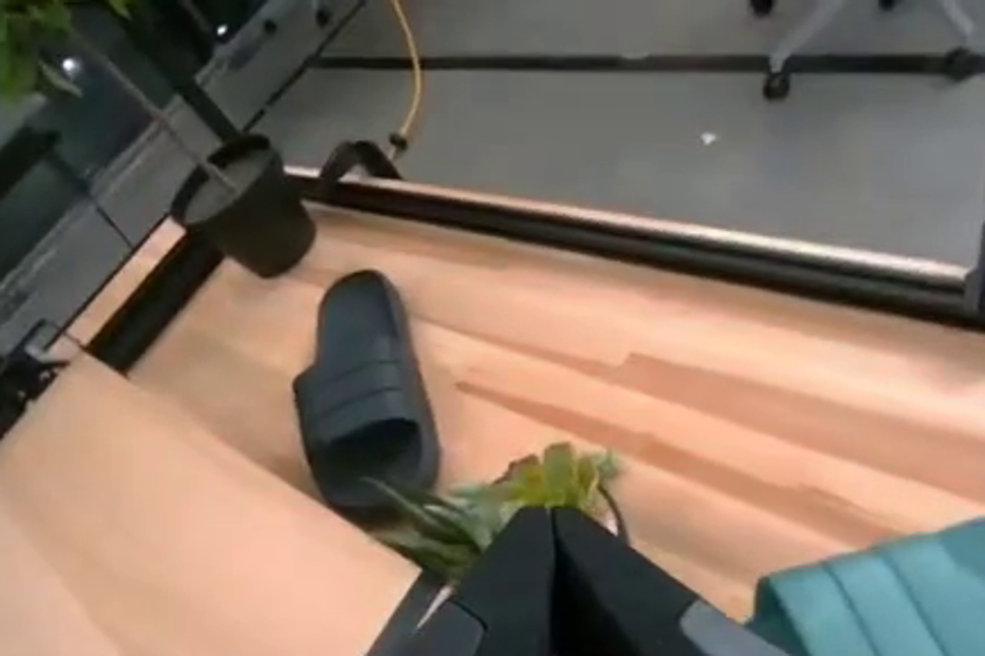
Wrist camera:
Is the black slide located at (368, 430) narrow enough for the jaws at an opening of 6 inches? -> yes
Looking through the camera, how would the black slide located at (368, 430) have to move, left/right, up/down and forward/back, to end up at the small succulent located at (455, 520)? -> right: 2.6 inches, then down: 1.7 inches, then back: 5.3 inches
